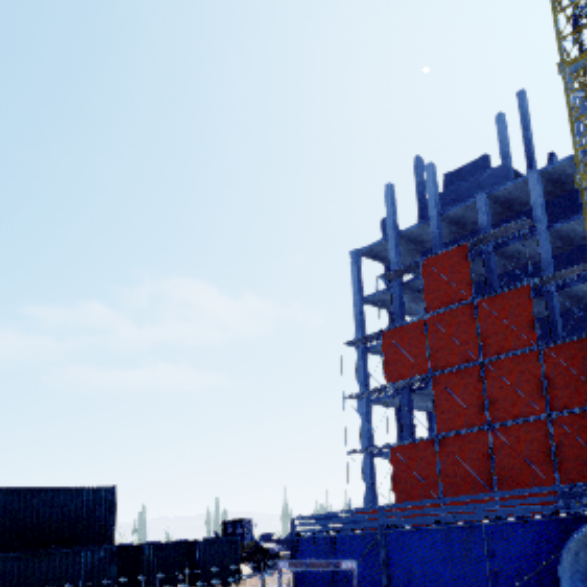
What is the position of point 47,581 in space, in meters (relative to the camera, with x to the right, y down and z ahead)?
(-9.42, 11.49, 27.11)

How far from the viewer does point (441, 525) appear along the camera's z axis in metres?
9.58

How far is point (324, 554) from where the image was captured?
12.5 meters

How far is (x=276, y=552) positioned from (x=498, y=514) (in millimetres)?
31131

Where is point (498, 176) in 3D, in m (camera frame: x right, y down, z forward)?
(15.39, -8.43, 48.69)

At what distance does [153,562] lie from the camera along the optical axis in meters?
32.1

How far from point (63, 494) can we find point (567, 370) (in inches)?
1008

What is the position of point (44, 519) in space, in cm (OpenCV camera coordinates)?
(-1010, 964, 2919)

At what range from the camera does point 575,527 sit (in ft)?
26.4

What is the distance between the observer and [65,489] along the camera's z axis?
98.6ft

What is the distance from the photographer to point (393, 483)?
42.4m

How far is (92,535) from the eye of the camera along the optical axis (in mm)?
30093

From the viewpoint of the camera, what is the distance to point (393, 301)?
48466 mm

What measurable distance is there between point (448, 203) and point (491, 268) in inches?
429

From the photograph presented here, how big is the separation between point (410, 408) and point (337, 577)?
34.5 m

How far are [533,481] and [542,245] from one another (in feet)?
47.6

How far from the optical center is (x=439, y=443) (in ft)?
132
